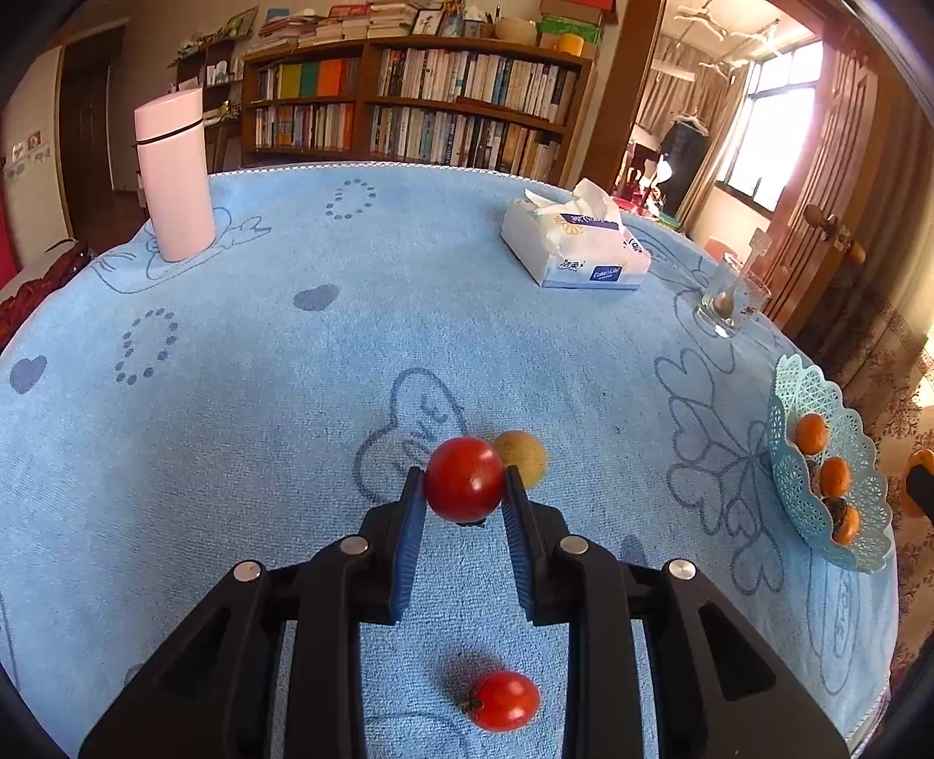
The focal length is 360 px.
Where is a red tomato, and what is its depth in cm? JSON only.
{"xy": [465, 475], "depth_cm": 10.9}
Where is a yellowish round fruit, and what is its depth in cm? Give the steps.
Position in the image: (520, 449)
Opposite edges: (504, 432), (543, 476)
Apparent span = √((543 - 504)² + (476 - 432)²) = 59 px
Real span ≈ 2.7 cm
Distance from the camera = focal length · real span / apparent span = 360 · 2.7 / 59 = 16.5 cm
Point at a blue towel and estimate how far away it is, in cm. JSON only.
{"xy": [215, 409], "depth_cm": 15.7}
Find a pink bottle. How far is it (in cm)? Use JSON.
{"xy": [186, 222], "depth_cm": 22.7}
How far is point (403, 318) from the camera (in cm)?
22.9
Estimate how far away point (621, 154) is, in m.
1.036
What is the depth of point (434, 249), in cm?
29.6
